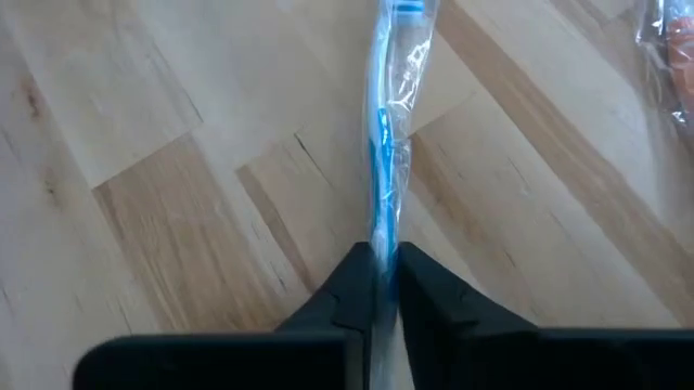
lens-to-pixel (x=360, y=26) distance: 12 cm
true distance pixel (x=360, y=26) to the blue toothbrush seen at (x=387, y=130): 4 cm
the blue toothbrush seen at (x=387, y=130) camera distance: 10 cm
pixel (x=453, y=224) z-depth: 10 cm
pixel (x=438, y=174) observed depth: 11 cm
camera depth of pixel (x=9, y=116): 11 cm
distance pixel (x=453, y=224) to pixel (x=54, y=239): 12 cm
